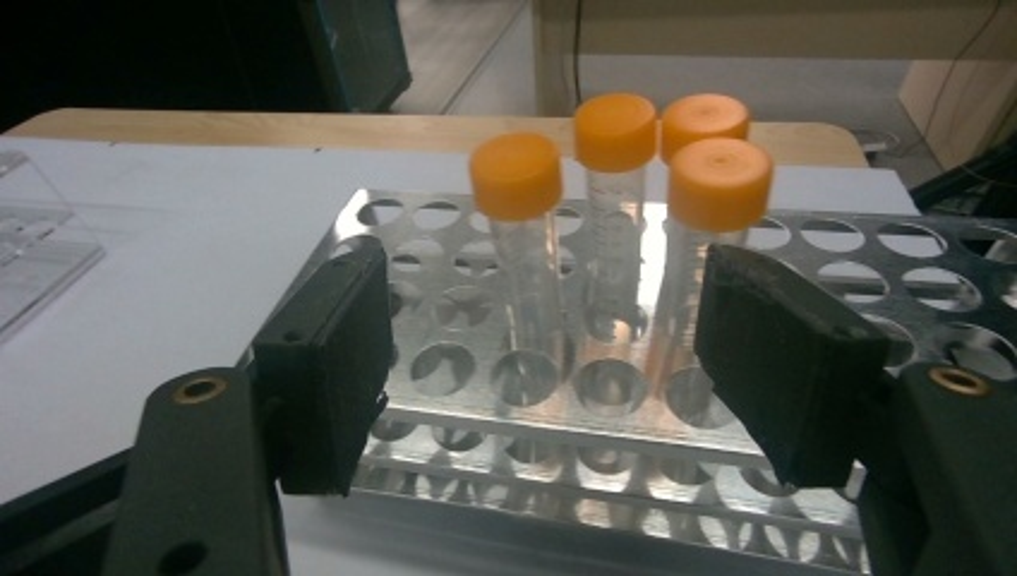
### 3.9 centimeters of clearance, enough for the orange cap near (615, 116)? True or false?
True.

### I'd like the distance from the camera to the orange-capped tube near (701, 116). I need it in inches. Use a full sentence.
The distance from the camera to the orange-capped tube near (701, 116) is 5.0 inches.

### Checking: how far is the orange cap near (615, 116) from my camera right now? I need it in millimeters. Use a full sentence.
The orange cap near (615, 116) lies at roughly 129 millimeters from the camera.

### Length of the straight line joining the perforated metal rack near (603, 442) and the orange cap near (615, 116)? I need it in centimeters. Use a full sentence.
The 3D distance between the perforated metal rack near (603, 442) and the orange cap near (615, 116) comes to 8.2 centimeters.

